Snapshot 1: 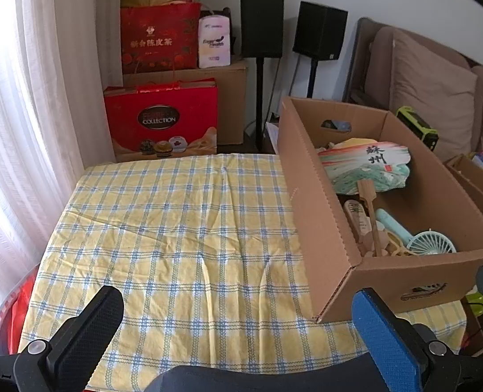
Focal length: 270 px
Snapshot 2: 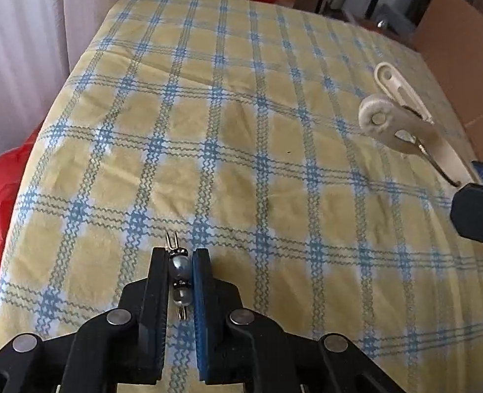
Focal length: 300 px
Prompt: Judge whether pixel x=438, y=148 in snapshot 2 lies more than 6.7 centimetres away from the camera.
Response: Yes

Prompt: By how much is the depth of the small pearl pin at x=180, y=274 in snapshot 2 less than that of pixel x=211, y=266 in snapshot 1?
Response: 21.3 centimetres

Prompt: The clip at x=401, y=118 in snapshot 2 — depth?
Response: 8.3 centimetres

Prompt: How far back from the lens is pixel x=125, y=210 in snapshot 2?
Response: 13.5 centimetres

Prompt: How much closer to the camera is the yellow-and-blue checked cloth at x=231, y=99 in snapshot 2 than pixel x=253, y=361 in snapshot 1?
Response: 5.0 centimetres

